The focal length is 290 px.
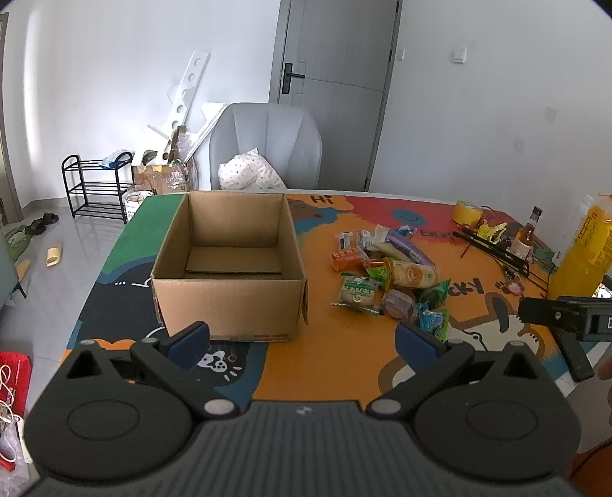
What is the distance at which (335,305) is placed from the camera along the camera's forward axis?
1.264ft

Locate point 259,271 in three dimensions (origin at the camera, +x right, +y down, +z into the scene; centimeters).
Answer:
(-6.6, 2.4, 42.5)

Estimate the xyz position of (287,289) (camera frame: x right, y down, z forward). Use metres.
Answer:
(-0.015, 0.033, 0.278)

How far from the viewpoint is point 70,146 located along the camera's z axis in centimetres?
165.8

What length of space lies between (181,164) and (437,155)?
1606 mm

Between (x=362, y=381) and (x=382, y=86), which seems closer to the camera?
(x=362, y=381)

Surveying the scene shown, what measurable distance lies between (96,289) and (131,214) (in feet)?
5.26

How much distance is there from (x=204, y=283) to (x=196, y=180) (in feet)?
6.42

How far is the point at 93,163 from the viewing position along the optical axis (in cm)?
177.5

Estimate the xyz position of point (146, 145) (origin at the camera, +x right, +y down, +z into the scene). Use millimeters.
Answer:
(-1052, -746, 1608)

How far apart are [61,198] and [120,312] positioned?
259.9 centimetres

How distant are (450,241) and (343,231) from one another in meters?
0.26

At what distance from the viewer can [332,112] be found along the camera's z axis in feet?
6.43

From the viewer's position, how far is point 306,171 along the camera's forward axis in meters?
1.18

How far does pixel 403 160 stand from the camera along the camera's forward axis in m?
1.77

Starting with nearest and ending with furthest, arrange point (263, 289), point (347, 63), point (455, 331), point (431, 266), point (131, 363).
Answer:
1. point (131, 363)
2. point (263, 289)
3. point (455, 331)
4. point (431, 266)
5. point (347, 63)

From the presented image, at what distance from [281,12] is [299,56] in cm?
37.8

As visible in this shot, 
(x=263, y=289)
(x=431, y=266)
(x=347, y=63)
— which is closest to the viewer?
(x=263, y=289)

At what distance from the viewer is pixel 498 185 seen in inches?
37.92

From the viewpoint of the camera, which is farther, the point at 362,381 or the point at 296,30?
the point at 296,30

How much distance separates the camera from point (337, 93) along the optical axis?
187.5 centimetres

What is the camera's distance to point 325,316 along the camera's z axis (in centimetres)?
38.2

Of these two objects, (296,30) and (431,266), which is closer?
(431,266)
